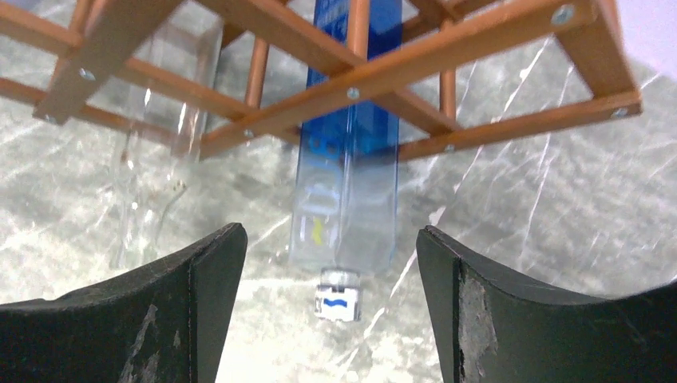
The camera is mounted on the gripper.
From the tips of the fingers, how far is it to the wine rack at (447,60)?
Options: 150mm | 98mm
98mm
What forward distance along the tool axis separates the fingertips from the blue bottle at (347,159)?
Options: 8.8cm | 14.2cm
8.8cm
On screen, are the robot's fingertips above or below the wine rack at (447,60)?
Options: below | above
below
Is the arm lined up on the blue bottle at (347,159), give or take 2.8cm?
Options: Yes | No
No
